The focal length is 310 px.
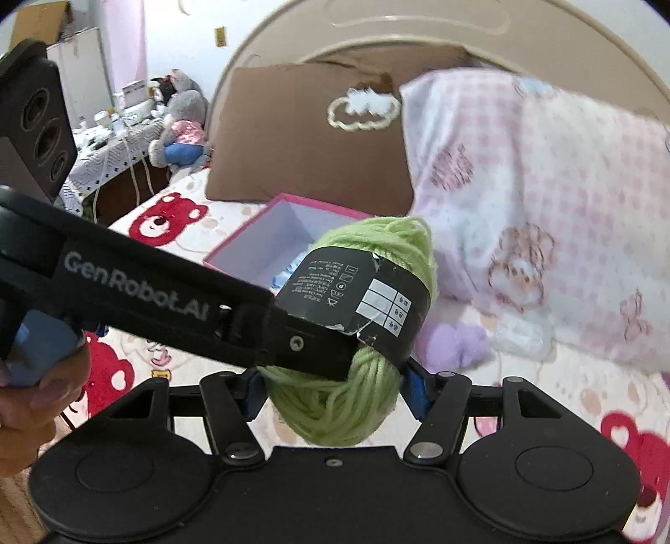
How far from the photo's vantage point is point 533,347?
37.2 centimetres

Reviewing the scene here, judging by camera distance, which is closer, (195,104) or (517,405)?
(517,405)

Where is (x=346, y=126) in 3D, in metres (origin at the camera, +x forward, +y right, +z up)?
(0.533, 0.024, 0.312)

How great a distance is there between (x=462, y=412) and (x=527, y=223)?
0.412 m

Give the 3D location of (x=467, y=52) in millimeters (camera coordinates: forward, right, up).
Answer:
(393, 237, 420)

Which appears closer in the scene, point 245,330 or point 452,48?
point 245,330

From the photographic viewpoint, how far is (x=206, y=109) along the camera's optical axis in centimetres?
105.9

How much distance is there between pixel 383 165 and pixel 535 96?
11.63 inches

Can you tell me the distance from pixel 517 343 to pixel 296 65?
2.431ft

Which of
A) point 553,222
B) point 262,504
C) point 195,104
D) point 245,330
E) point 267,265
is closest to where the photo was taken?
point 262,504

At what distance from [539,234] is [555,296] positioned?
0.092 m

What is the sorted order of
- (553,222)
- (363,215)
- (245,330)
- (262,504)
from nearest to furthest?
(262,504) < (245,330) < (553,222) < (363,215)

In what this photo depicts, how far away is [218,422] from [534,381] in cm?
43.2

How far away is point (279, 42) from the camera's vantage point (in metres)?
0.620

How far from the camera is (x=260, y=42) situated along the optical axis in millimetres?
647

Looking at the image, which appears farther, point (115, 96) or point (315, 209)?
point (115, 96)

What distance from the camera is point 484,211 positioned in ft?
1.335

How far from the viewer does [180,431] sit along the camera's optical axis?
14.23 inches

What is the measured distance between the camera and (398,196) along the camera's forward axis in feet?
1.748

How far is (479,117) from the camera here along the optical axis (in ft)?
1.196

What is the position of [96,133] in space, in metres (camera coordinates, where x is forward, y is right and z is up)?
(1.020, -1.122, 0.750)

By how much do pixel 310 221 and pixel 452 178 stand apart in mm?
261

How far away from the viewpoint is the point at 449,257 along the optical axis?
43.6cm
